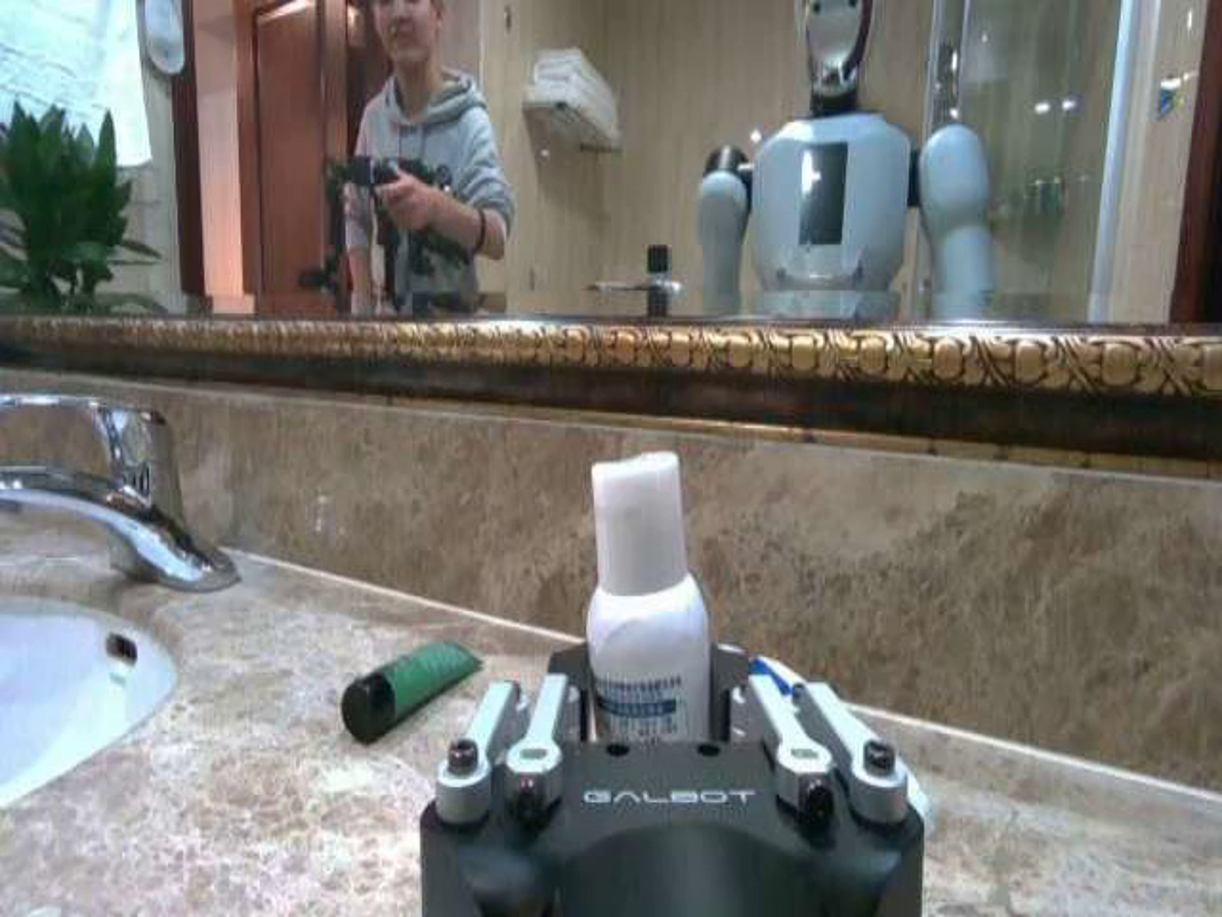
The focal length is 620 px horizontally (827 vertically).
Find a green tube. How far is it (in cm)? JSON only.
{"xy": [392, 692], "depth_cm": 34.7}
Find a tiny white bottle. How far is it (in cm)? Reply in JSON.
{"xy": [646, 621], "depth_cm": 19.2}
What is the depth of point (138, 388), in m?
0.673
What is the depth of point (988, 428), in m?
0.349
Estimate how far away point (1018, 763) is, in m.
0.340
